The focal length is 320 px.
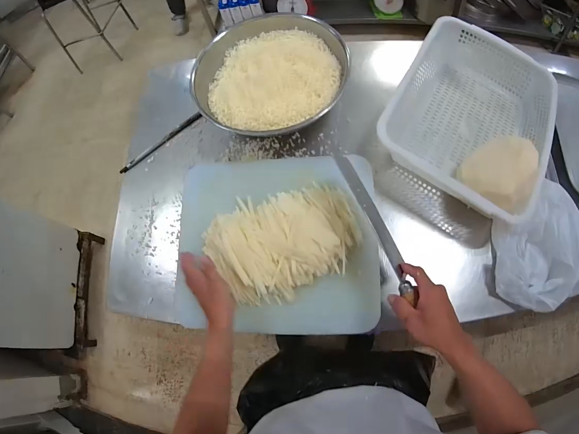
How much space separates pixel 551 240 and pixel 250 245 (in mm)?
597

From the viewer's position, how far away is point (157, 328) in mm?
1474

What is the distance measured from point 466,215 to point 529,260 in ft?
0.56

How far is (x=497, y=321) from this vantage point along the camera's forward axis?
1252 millimetres

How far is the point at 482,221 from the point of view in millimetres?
580

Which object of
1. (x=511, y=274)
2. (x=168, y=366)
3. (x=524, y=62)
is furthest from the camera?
(x=168, y=366)

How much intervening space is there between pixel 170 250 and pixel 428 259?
0.54 metres

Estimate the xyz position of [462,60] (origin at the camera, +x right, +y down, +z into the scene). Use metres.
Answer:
(0.465, -0.394, 0.676)

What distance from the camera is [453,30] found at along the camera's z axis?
601 mm

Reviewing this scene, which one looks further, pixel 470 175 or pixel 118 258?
pixel 118 258

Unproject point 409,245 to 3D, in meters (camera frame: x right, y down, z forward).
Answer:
(0.230, 0.059, 0.588)

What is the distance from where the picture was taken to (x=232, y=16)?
1.60 metres

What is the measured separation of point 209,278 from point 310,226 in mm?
194

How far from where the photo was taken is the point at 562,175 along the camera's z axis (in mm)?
525

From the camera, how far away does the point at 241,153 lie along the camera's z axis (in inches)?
27.61

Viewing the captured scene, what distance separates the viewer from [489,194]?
467mm

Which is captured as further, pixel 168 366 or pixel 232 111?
pixel 168 366

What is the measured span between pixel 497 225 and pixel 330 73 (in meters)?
0.48

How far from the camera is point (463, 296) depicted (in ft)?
1.78

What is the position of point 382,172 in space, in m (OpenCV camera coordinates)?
(0.194, -0.090, 0.646)

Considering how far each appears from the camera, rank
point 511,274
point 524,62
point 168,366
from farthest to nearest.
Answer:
1. point 168,366
2. point 524,62
3. point 511,274

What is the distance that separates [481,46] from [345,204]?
0.55m
